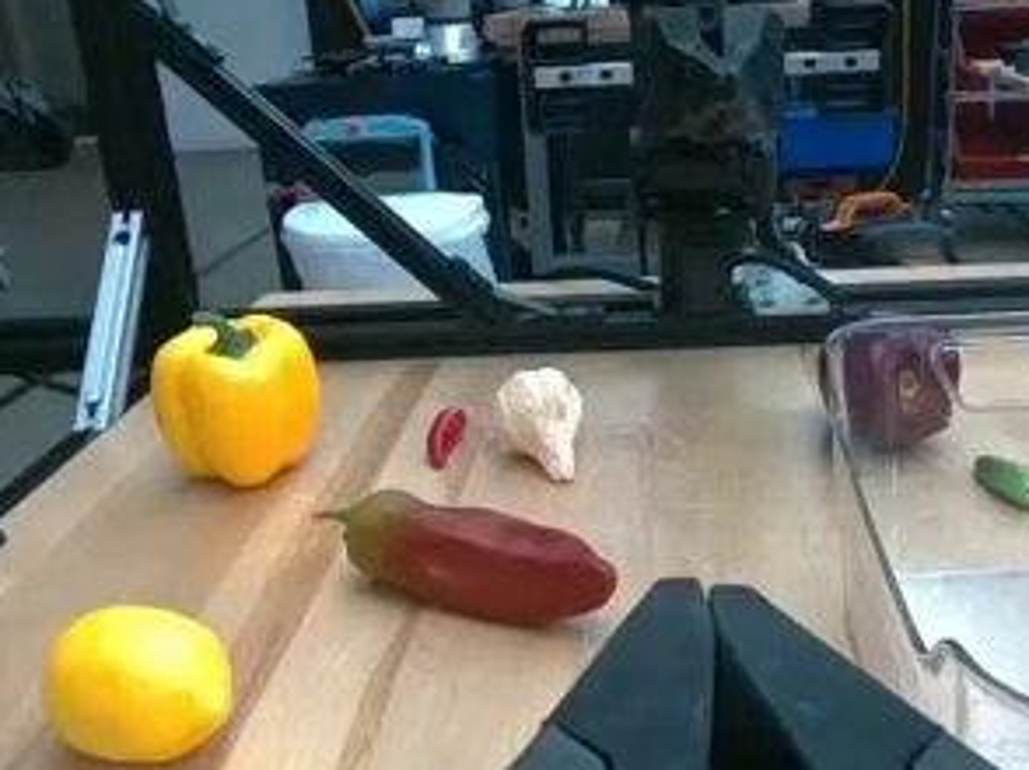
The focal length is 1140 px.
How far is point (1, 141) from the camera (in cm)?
74.0
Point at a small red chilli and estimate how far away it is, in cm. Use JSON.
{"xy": [449, 425], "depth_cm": 62.5}
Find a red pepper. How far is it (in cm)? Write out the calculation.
Pixel: (498, 568)
Edge pixels: (452, 611), (478, 509)
Size in the image = sqrt((478 - 452)^2 + (611 - 509)^2) = 105 px
True size ≈ 4.2 cm
Distance from the camera = focal length * true size / size in the image = 1140 * 4.2 / 105 = 45.6 cm
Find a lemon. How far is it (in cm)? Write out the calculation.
Pixel: (138, 694)
Edge pixels: (47, 684), (229, 684)
Size in the image = 229 - 47 = 182 px
True size ≈ 5.6 cm
Distance from the camera = focal length * true size / size in the image = 1140 * 5.6 / 182 = 35.1 cm
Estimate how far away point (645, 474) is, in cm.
57.3
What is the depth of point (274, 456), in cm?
57.4
